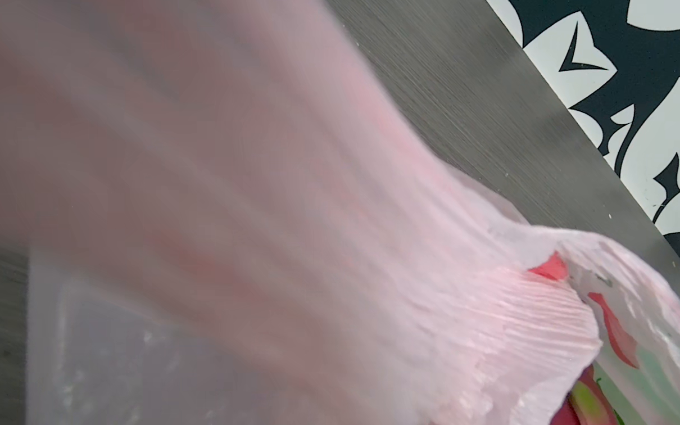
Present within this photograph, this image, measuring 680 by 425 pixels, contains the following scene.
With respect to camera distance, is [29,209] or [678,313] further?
[29,209]

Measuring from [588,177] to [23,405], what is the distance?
594 mm

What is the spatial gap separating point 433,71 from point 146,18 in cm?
22.6

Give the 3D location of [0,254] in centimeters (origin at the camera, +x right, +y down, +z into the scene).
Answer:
(-11.6, 1.6, 16.2)

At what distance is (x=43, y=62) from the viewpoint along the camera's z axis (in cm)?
19.0

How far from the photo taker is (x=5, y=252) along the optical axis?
163 mm

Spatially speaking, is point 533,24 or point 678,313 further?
point 533,24

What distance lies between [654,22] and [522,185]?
29.8 cm

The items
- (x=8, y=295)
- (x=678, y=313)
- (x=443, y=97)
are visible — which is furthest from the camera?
(x=443, y=97)

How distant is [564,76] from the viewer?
52.5 cm

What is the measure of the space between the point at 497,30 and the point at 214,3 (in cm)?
36.3

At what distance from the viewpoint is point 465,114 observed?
362mm

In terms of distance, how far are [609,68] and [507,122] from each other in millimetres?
243

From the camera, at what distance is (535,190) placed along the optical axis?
1.301 ft

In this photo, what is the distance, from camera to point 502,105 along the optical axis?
0.411m

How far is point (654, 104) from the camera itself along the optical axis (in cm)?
50.5

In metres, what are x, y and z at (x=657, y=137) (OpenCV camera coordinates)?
(0.524, -0.120, 0.538)

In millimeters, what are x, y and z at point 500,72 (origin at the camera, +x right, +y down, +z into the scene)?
(192, -154, 430)

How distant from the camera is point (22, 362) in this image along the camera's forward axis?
15.4 centimetres

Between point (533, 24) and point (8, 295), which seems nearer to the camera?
point (8, 295)

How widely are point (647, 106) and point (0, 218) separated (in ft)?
2.316

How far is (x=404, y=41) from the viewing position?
1.115ft

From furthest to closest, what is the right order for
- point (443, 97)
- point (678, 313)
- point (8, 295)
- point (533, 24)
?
point (533, 24) → point (443, 97) → point (8, 295) → point (678, 313)
